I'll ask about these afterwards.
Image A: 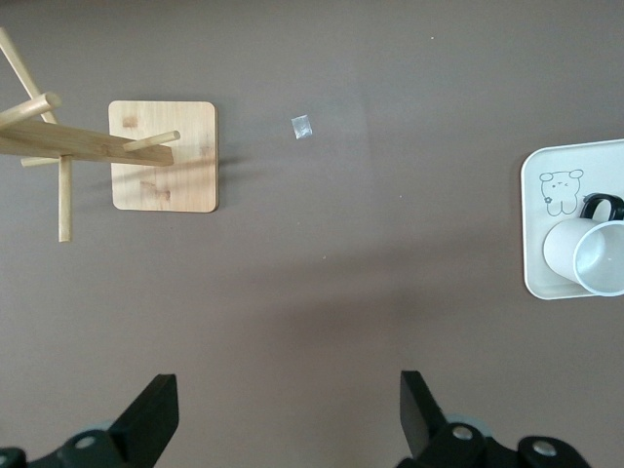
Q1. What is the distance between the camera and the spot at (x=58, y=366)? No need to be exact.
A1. 63 centimeters

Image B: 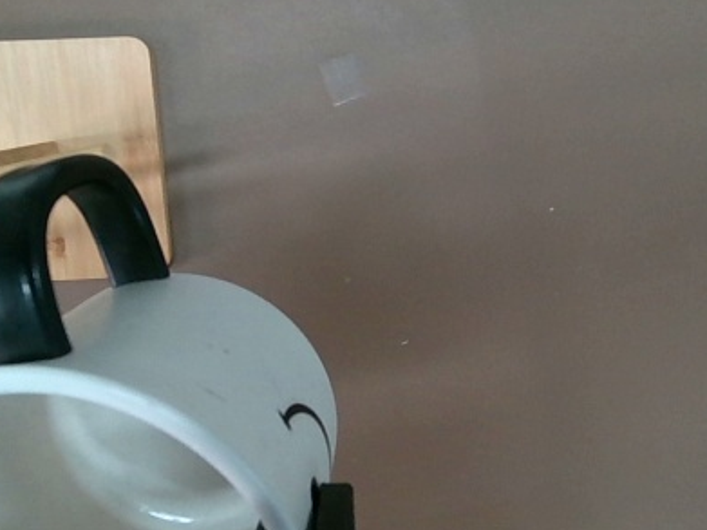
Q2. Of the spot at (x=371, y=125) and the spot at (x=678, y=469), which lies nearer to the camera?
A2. the spot at (x=371, y=125)

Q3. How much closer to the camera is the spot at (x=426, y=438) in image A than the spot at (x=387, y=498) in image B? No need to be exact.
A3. 43 centimeters

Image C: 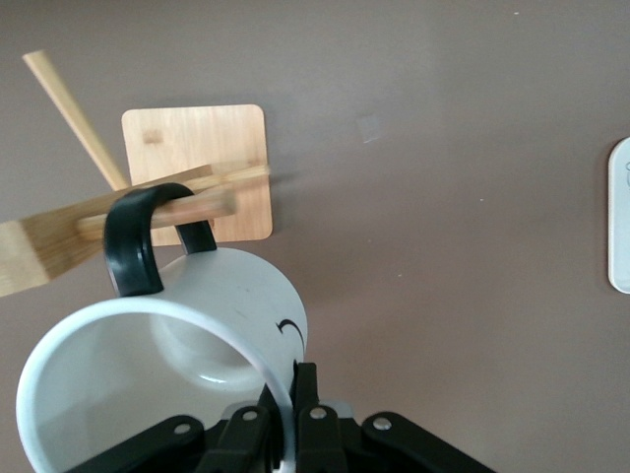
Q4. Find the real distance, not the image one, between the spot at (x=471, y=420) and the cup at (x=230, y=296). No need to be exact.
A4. 56 centimeters

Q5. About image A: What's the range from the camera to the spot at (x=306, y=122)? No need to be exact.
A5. 54 centimeters

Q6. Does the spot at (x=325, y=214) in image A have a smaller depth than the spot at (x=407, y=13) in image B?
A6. no

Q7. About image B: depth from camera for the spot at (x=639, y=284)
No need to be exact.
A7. 52 centimeters

